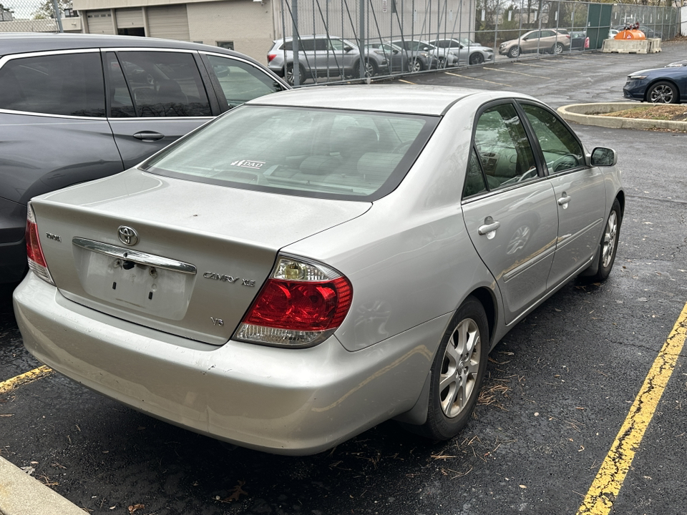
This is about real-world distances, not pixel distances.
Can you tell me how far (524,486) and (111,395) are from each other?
5.74 feet

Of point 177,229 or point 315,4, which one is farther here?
point 315,4

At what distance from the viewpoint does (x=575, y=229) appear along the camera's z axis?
441 cm

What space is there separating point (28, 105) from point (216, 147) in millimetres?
1644

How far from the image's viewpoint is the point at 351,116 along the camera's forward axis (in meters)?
3.47

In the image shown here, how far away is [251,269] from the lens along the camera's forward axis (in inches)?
93.7

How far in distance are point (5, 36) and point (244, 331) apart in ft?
10.7

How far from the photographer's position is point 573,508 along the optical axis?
9.06 feet

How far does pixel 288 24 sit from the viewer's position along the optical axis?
28766 millimetres

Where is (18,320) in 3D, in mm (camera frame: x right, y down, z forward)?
(-1450, 283, 3057)

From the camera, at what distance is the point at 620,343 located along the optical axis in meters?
4.36

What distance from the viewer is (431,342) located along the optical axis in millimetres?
2814

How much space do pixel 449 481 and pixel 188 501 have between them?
1.09 metres

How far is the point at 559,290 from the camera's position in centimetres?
537

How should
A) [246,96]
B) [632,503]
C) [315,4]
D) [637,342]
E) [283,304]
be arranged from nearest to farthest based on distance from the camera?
1. [283,304]
2. [632,503]
3. [637,342]
4. [246,96]
5. [315,4]

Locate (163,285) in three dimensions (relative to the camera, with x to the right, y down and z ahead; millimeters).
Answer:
(-677, 106, 2572)

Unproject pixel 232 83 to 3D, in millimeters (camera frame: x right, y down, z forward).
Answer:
(-932, -1469, 5766)

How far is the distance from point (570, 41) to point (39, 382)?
4125cm

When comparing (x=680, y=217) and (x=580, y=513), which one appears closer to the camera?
(x=580, y=513)

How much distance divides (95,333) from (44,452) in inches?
31.1

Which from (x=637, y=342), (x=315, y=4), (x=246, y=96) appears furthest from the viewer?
(x=315, y=4)

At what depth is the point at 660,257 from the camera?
610cm

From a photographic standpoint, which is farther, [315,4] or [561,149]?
[315,4]
